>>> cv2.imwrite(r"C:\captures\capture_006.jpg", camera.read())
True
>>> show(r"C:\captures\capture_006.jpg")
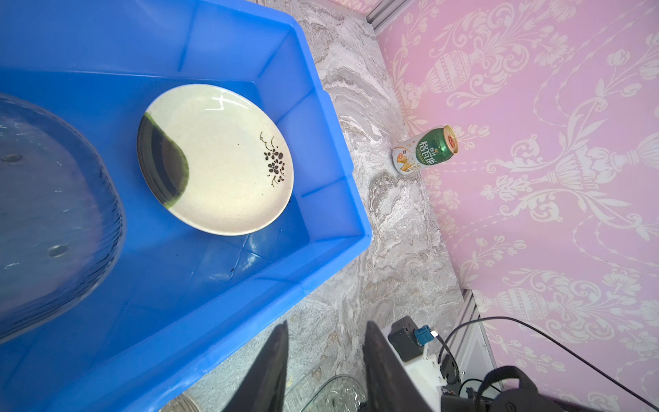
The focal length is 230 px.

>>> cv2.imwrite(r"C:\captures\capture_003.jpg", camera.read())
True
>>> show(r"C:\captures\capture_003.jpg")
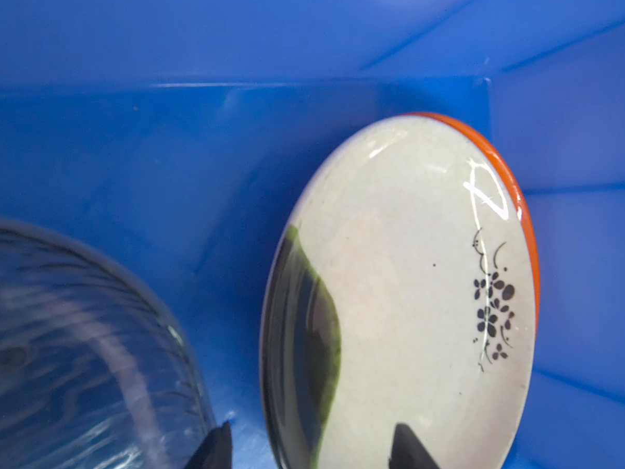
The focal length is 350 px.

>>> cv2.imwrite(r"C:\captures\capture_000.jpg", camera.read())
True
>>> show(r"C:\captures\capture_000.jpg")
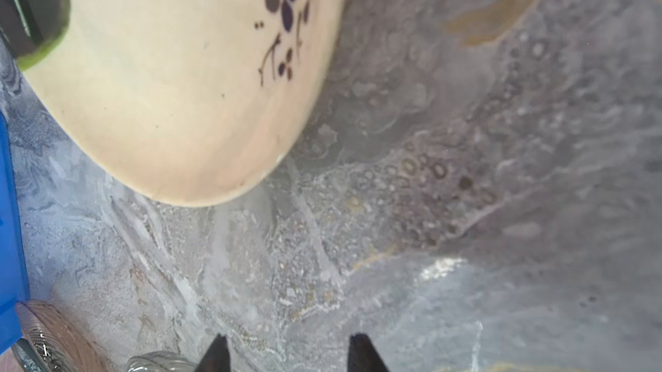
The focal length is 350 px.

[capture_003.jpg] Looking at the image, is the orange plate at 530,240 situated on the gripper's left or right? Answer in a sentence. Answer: I'm going with right.
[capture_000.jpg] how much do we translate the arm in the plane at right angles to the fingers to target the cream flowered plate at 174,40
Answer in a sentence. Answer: You'd go 0.034 meters to the left and 0.068 meters up.
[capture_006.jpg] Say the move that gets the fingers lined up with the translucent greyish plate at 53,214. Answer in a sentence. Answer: Jog 0.190 meters to the left and 0.008 meters up.
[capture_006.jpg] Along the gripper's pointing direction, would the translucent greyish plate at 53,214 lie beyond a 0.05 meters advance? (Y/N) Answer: Y
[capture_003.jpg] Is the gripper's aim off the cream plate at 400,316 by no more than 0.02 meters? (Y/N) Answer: N
